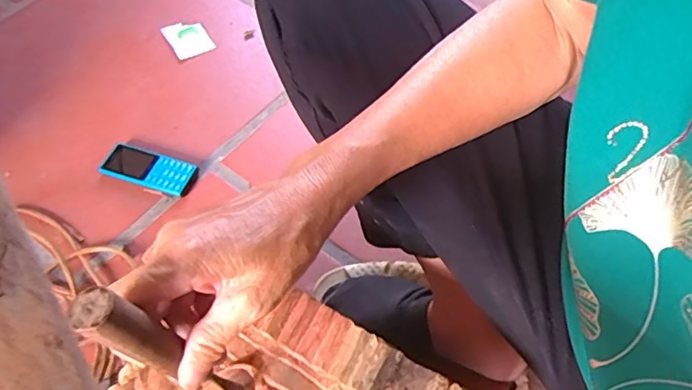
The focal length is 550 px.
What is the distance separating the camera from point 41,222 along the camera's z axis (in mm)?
696

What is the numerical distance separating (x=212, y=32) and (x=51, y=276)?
0.452 m

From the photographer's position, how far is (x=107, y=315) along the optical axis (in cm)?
23.8

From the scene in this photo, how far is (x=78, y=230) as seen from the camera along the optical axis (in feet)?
2.273

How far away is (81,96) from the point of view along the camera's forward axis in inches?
32.68

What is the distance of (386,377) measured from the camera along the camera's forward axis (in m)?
0.380

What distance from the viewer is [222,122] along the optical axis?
0.792m

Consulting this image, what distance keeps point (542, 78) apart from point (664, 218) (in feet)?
0.413

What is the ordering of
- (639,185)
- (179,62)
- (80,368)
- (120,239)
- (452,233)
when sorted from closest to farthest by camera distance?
1. (80,368)
2. (639,185)
3. (452,233)
4. (120,239)
5. (179,62)

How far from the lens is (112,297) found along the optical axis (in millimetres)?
242

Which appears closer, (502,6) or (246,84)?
(502,6)

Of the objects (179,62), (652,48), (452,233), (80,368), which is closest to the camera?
(80,368)

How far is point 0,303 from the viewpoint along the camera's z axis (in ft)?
0.560

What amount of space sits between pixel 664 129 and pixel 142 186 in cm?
62.7

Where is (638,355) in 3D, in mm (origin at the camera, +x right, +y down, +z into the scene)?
(144, 79, 272)

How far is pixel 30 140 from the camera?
0.776 m

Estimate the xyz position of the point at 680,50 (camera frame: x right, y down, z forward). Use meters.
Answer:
(0.137, -0.059, 0.227)

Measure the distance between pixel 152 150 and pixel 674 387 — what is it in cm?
66.4

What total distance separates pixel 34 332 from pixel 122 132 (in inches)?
26.20

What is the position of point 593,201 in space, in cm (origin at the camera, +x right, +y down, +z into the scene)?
(12.3, 0.3, 27.4)

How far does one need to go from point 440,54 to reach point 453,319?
11.17 inches

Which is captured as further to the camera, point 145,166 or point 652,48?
point 145,166

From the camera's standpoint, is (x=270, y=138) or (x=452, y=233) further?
(x=270, y=138)
